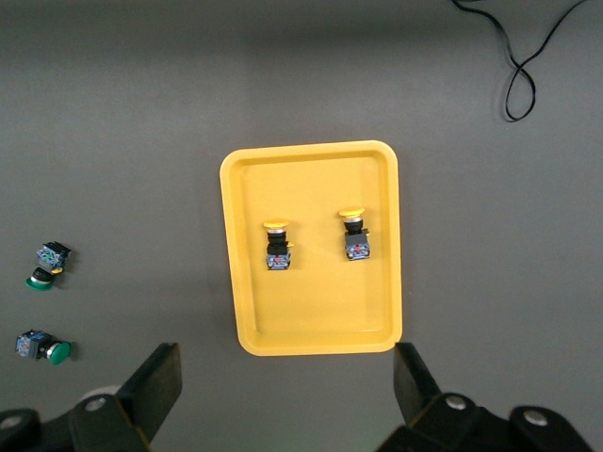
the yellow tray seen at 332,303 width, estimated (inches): 10
